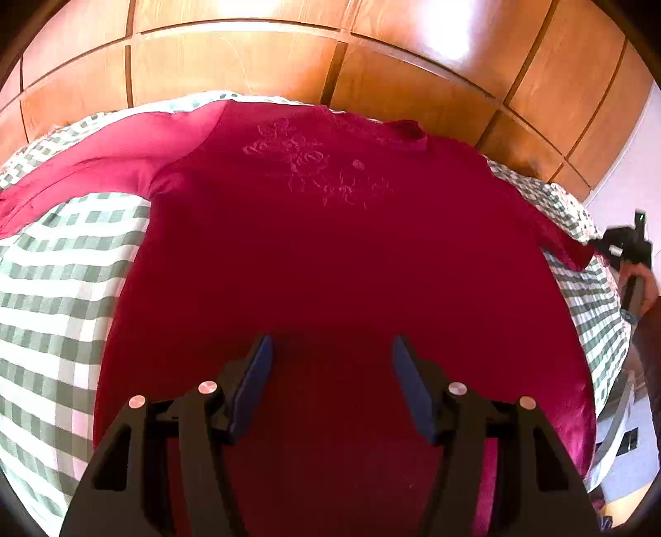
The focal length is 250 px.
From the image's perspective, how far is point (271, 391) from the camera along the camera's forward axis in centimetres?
11.0

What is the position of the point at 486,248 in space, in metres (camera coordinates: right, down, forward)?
(0.154, -0.026, 0.215)

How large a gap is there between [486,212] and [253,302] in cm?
27.7

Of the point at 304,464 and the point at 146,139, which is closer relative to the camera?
the point at 304,464

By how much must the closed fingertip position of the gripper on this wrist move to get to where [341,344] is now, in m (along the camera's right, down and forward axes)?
(0.006, 0.003, 0.002)

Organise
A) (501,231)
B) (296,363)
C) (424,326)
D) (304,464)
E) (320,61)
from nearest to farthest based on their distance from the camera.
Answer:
1. (304,464)
2. (296,363)
3. (424,326)
4. (501,231)
5. (320,61)

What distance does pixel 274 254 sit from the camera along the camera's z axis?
0.154 metres

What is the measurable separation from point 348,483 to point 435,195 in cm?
25.7

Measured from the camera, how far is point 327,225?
7.06 inches

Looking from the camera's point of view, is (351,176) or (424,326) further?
(351,176)

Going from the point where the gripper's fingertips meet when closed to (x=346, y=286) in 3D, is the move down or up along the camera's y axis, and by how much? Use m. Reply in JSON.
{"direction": "up", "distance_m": 0.027}

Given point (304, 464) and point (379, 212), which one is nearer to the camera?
point (304, 464)

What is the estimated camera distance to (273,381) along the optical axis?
113 millimetres

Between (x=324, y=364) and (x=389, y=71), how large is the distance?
0.460 metres

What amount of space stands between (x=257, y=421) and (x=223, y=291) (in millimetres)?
72

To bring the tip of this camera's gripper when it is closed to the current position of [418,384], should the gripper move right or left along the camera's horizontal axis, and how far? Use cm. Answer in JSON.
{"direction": "right", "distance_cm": 3.2}

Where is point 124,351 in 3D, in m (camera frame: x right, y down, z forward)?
(-0.106, 0.040, 0.095)

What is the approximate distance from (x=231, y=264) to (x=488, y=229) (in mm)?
256

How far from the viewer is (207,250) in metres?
0.143

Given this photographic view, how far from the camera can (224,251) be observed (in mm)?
145

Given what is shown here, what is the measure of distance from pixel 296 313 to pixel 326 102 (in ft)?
1.333

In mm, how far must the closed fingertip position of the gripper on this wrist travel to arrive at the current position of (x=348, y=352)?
13

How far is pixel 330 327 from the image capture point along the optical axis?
13.6cm

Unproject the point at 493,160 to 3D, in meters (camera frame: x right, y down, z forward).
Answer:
(0.403, -0.281, 0.482)

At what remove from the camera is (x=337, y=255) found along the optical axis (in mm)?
166

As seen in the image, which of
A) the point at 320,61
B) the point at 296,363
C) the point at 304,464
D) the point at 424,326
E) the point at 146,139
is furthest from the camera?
the point at 320,61

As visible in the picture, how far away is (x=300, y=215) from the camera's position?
0.178 m
